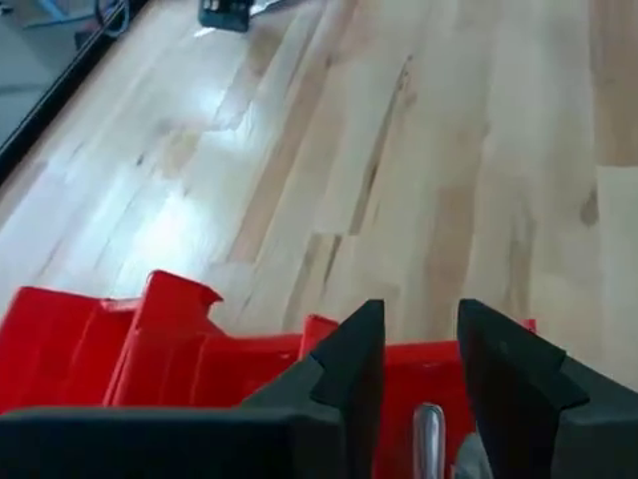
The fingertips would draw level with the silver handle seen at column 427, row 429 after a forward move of 0.11 m.
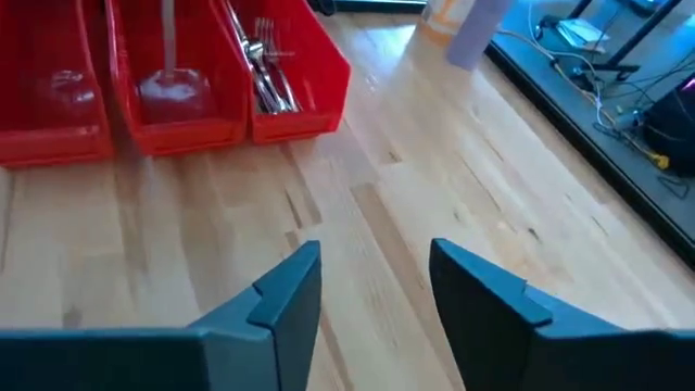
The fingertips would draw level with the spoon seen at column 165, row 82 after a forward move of 0.33 m.
